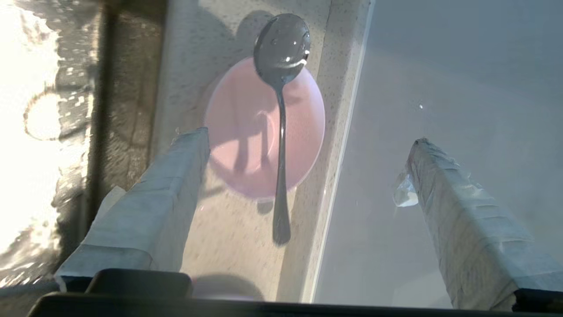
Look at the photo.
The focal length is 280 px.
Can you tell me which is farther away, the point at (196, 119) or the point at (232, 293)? The point at (232, 293).
